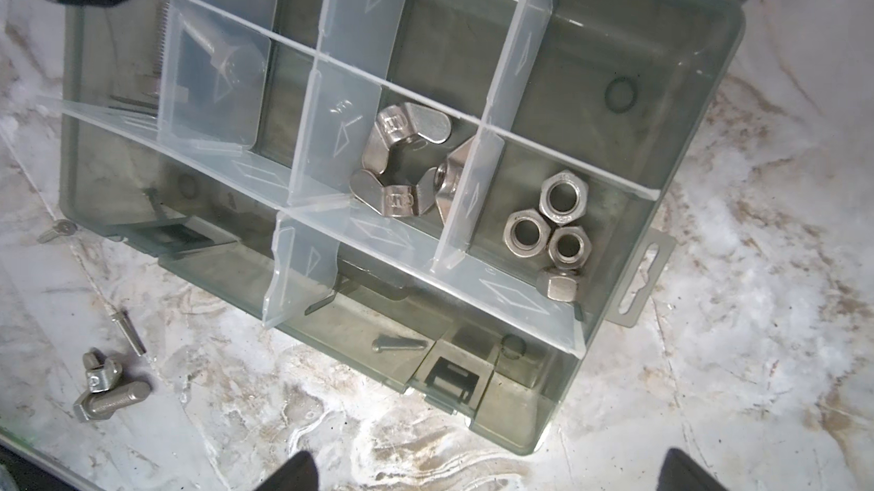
If a right-to-left scan line sweeps across the photo, does it pass the gripper before or after the thick silver bolt near (x=113, y=399)? before
With sorted(objs, key=lambda o: -o.x), would the slim silver screw near (x=128, y=332) appear before or after a detection at the image's centre column? after
Going by the picture, should the slim silver screw near (x=128, y=332) be shifted left or right to make it more off-centre? left
